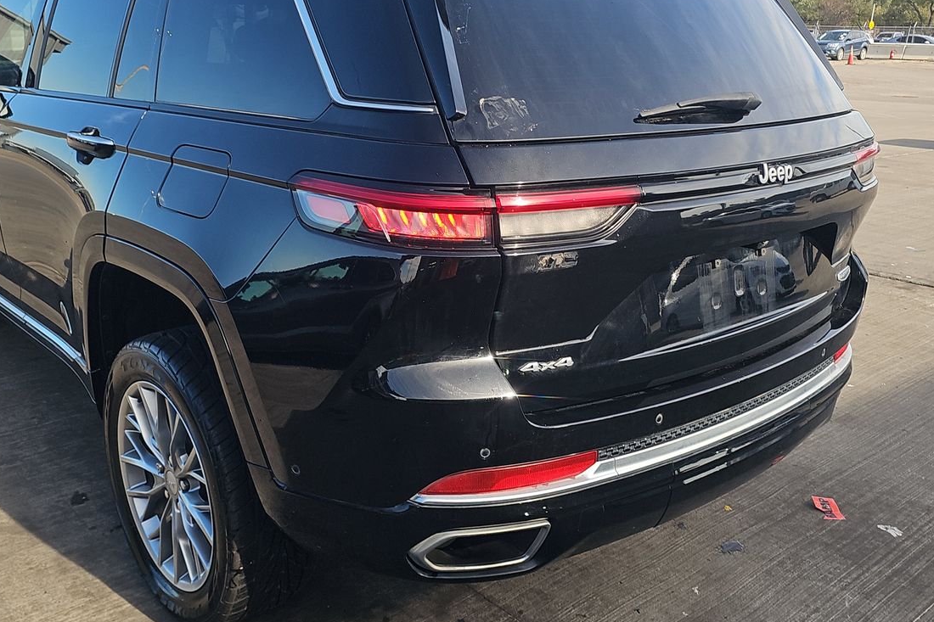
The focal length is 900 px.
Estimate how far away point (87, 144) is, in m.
2.213
